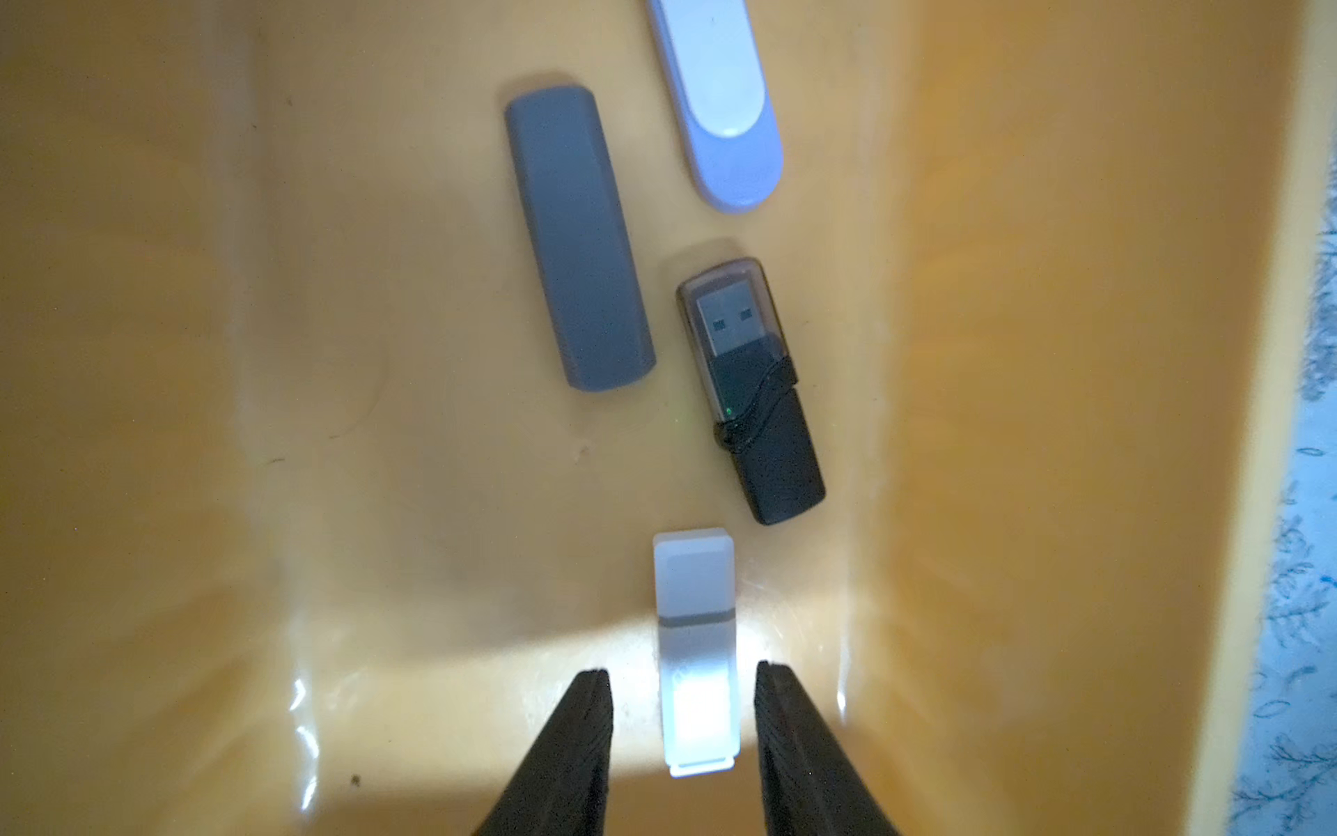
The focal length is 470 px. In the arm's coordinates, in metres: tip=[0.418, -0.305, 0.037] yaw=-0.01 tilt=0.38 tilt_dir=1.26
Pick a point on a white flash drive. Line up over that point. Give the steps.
White flash drive: pixel (694, 600)
Where the gripper would land: (668, 643)
Offset right in the image ≈ 0.006 m
Offset up in the image ≈ 0.010 m
Image right, in the arm's axes = (cos(yaw), sin(yaw)) = (cos(-0.01), sin(-0.01)) = (1.000, -0.010)
Image up, in the arm's axes = (-sin(yaw), cos(yaw)) = (0.010, 1.000)
Move = offset right · image right + offset up · image up = 0.006 · (1.000, -0.010) + 0.010 · (0.010, 1.000) = (0.006, 0.010) m
New position = tip + move = (0.418, -0.305) + (0.006, 0.010) = (0.424, -0.295) m
Distance to move = √(0.006² + 0.010²) = 0.012 m
Lined up to begin with (within 0.02 m)? 0.012 < 0.02, so yes
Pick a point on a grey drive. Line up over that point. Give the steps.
Grey drive: pixel (576, 238)
Where the gripper would land: (668, 643)
Offset right in the image ≈ -0.019 m
Offset up in the image ≈ 0.084 m
Image right, in the arm's axes = (cos(yaw), sin(yaw)) = (cos(-0.01), sin(-0.01)) = (1.000, -0.010)
Image up, in the arm's axes = (-sin(yaw), cos(yaw)) = (0.010, 1.000)
Move = offset right · image right + offset up · image up = -0.019 · (1.000, -0.010) + 0.084 · (0.010, 1.000) = (-0.018, 0.084) m
New position = tip + move = (0.418, -0.305) + (-0.018, 0.084) = (0.400, -0.221) m
Distance to move = √((-0.018)² + 0.084²) = 0.086 m
Lined up to begin with (within 0.02 m)? 0.086 ≥ 0.02, so no
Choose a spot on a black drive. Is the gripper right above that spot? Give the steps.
Black drive: pixel (767, 426)
Where the gripper would land: (668, 643)
Offset right in the image ≈ 0.021 m
Offset up in the image ≈ 0.048 m
Image right, in the arm's axes = (cos(yaw), sin(yaw)) = (cos(-0.01), sin(-0.01)) = (1.000, -0.010)
Image up, in the arm's axes = (-sin(yaw), cos(yaw)) = (0.010, 1.000)
Move = offset right · image right + offset up · image up = 0.021 · (1.000, -0.010) + 0.048 · (0.010, 1.000) = (0.021, 0.048) m
New position = tip + move = (0.418, -0.305) + (0.021, 0.048) = (0.439, -0.257) m
Distance to move = √(0.021² + 0.048²) = 0.052 m
Lined up (within 0.02 m)? 0.052 ≥ 0.02, so no
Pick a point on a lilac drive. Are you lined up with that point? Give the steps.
Lilac drive: pixel (722, 109)
Where the gripper would land: (668, 643)
Offset right in the image ≈ 0.010 m
Offset up in the image ≈ 0.107 m
Image right, in the arm's axes = (cos(yaw), sin(yaw)) = (cos(-0.01), sin(-0.01)) = (1.000, -0.010)
Image up, in the arm's axes = (-sin(yaw), cos(yaw)) = (0.010, 1.000)
Move = offset right · image right + offset up · image up = 0.010 · (1.000, -0.010) + 0.107 · (0.010, 1.000) = (0.011, 0.107) m
New position = tip + move = (0.418, -0.305) + (0.011, 0.107) = (0.429, -0.198) m
Distance to move = √(0.011² + 0.107²) = 0.108 m
Lined up (within 0.02 m)? 0.108 ≥ 0.02, so no
